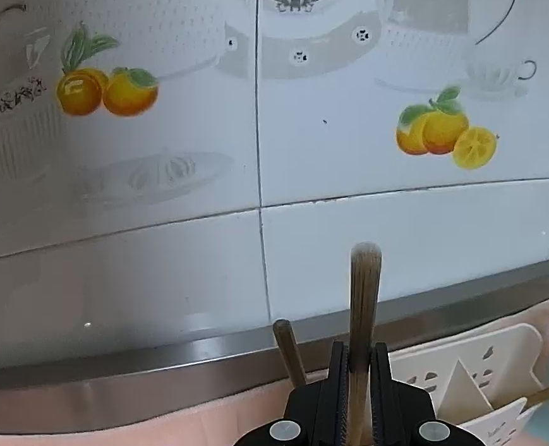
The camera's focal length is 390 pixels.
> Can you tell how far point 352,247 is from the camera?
0.305 metres from the camera.
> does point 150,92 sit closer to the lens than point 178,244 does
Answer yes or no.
yes
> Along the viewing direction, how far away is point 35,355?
It's roughly 0.286 metres from the lens.
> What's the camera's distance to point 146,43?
0.205 metres from the camera.
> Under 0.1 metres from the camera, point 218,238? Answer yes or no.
no
